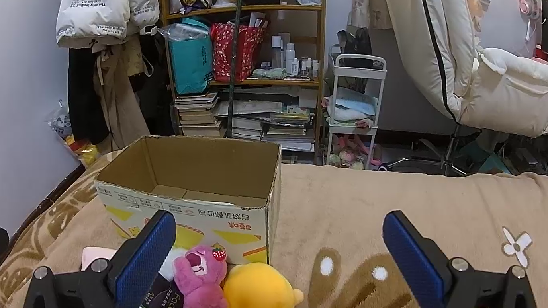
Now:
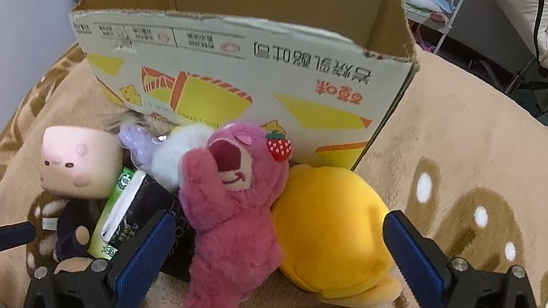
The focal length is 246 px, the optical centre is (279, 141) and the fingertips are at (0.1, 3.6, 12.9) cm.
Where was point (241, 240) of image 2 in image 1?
[204, 295]
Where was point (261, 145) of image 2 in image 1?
[210, 254]
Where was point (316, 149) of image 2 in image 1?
[243, 254]
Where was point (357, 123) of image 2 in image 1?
[254, 238]
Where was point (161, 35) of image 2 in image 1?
[155, 204]
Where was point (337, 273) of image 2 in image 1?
out of view
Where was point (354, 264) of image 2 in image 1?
[265, 306]
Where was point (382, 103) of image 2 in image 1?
[260, 227]
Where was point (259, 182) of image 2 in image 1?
[210, 271]
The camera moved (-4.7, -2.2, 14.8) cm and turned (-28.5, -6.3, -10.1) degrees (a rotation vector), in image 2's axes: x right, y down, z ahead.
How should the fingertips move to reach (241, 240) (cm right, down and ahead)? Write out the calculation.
Same point in image 1: (204, 295)
Lens distortion: too large to triangulate
Depth ≈ 10.9 cm
Right of the camera ≈ -1.8 cm
Down from the camera ≈ 4.7 cm
Offset = (right, down, depth) - fingertips = (-1.8, 4.7, 10.9) - (0.1, 3.6, 12.9) = (-1.9, 1.1, -2.0) cm
Between the fingers? yes
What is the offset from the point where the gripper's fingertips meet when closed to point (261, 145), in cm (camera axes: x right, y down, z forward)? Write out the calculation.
Same point in image 1: (210, 254)
Lens distortion: too large to triangulate
Depth ≈ 12.9 cm
Right of the camera = (x - centre x) · depth / focal length = (261 - 279) · 12.9 / 246 = -0.9 cm
Down from the camera = (y - centre y) · depth / focal length = (145 - 141) · 12.9 / 246 = 0.2 cm
Offset = (right, down, depth) - fingertips = (-0.9, 0.2, 12.9) - (0.1, 3.6, 12.9) = (-1.0, -3.4, 0.0) cm
Between the fingers? no
